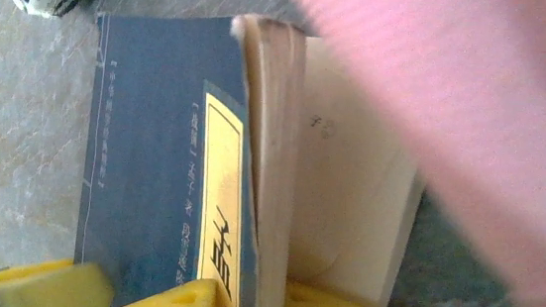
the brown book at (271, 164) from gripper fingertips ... 4.5 cm
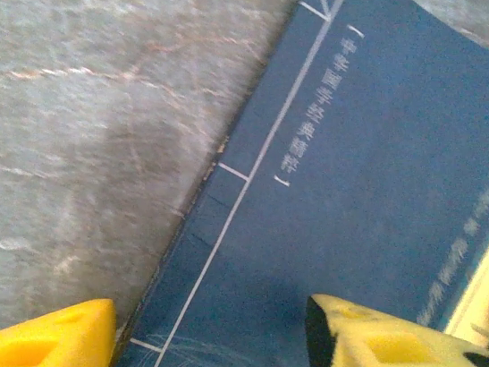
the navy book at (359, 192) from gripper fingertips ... 5.4 cm
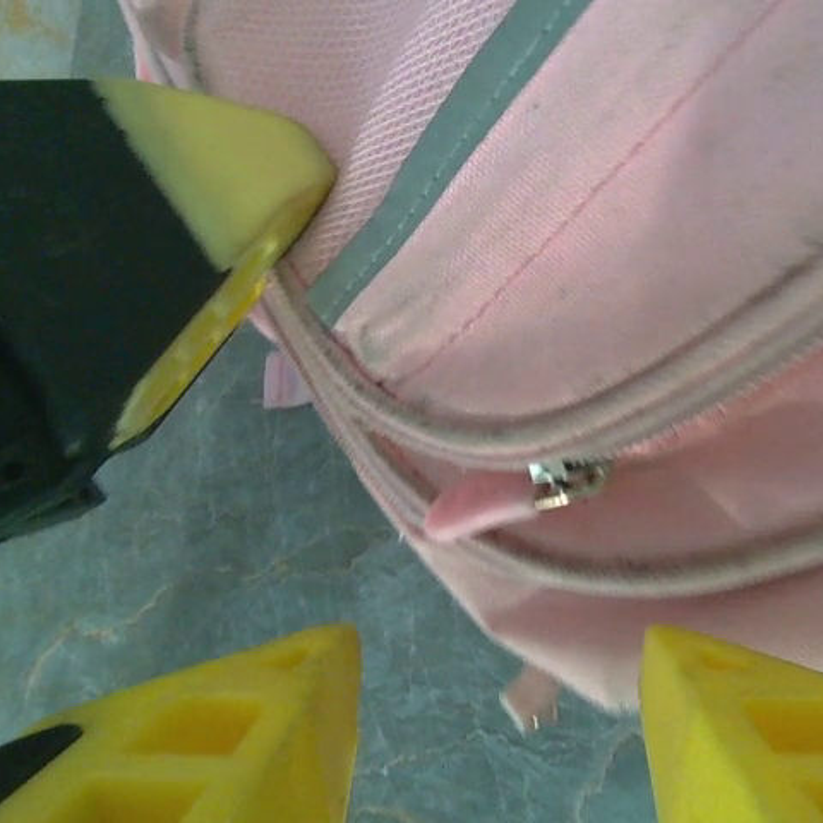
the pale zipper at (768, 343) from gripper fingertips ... 5.9 cm
